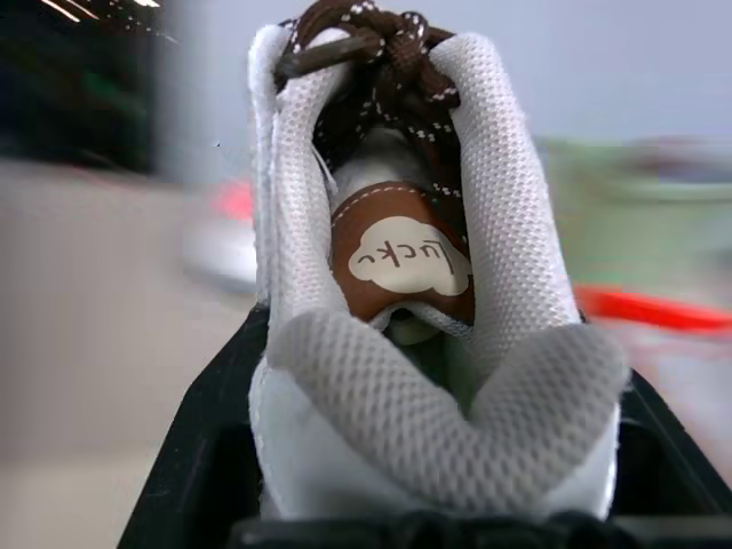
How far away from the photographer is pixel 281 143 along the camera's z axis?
7.4 cm

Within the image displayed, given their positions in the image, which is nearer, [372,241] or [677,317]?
[372,241]

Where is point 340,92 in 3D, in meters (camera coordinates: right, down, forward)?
(-0.005, -0.035, 0.085)

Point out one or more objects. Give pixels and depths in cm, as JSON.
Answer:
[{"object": "pale white shoe", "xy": [402, 286], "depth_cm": 8.1}]

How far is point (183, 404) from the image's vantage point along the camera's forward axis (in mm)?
64

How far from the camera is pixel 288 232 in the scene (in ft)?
0.23

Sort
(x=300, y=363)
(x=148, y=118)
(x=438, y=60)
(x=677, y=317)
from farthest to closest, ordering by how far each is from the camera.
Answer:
1. (x=148, y=118)
2. (x=677, y=317)
3. (x=438, y=60)
4. (x=300, y=363)

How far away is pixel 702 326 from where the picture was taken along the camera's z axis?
33.4cm

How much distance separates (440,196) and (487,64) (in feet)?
0.08

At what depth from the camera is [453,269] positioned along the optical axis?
0.08 meters

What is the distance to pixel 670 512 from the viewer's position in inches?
2.42

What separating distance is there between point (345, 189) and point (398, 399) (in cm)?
5.1

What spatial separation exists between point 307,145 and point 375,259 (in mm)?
23

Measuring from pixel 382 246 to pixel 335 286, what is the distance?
0.02 meters

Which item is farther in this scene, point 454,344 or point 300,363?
point 454,344

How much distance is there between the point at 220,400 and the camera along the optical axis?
0.210 feet

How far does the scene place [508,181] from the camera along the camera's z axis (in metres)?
0.07

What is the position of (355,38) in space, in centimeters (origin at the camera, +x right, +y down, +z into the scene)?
(-0.2, -4.2, 8.0)
